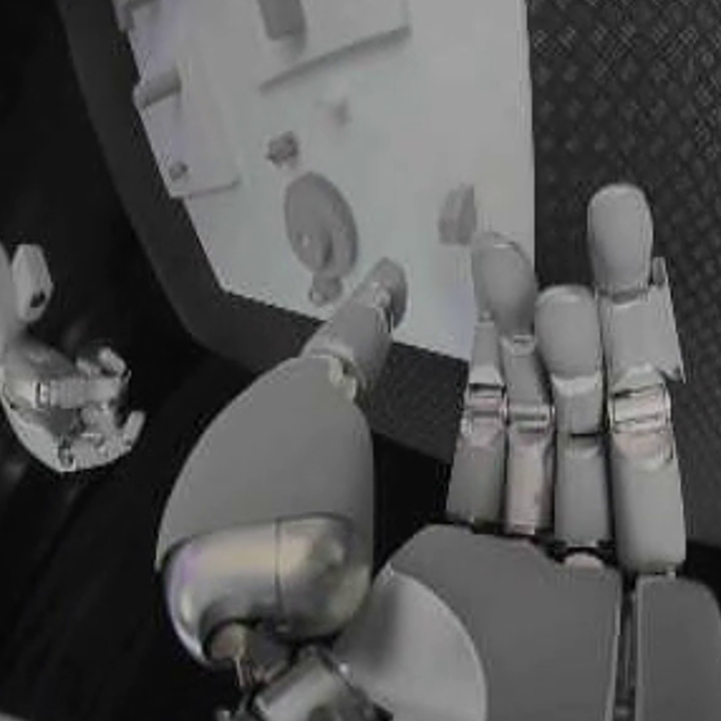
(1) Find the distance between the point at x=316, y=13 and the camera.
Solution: 13.7 cm.
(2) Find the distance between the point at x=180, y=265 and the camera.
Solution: 50.2 cm.
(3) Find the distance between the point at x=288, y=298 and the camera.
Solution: 33.3 cm.
